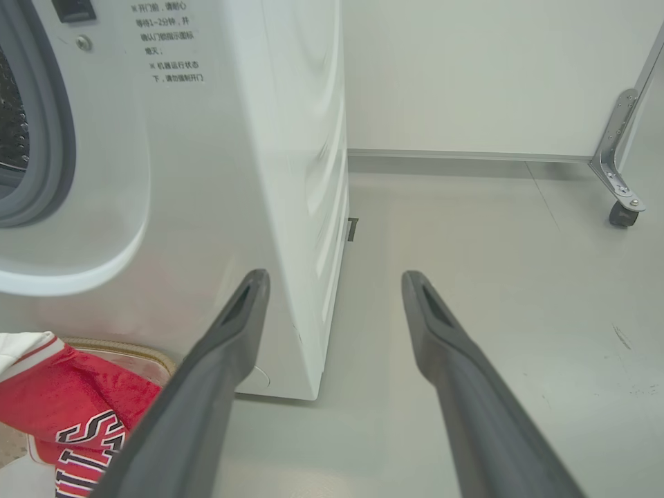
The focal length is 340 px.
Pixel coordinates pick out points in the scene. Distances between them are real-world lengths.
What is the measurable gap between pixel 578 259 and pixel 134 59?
76.2cm

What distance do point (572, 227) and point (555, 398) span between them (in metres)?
0.425

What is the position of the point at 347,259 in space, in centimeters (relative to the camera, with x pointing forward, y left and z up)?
(70.4, -2.9, -1.9)

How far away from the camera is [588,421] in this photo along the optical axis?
0.433 metres

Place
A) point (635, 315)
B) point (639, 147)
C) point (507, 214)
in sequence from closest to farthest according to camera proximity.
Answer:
1. point (635, 315)
2. point (507, 214)
3. point (639, 147)

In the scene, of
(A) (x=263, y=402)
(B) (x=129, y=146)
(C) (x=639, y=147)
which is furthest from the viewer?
(C) (x=639, y=147)

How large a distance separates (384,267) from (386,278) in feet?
0.103

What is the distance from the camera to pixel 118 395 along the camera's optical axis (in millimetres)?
331

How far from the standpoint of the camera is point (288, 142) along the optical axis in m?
0.276

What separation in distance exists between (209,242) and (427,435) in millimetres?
376

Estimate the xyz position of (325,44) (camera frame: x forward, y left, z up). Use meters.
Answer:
(0.421, 0.010, 0.245)

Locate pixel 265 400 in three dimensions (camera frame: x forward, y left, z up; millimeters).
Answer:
(482, 101, -223)

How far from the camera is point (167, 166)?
224 mm

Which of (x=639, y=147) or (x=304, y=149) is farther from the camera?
(x=639, y=147)

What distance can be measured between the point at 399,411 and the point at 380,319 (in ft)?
0.536

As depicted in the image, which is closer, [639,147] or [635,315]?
[635,315]

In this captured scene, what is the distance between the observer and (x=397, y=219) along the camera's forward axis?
2.620 feet

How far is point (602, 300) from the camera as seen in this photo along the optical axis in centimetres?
58.4

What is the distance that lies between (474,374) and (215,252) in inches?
9.35

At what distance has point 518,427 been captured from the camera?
0.062 metres

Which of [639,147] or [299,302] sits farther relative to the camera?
[639,147]

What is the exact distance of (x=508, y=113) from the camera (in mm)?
773

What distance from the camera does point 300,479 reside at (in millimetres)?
400
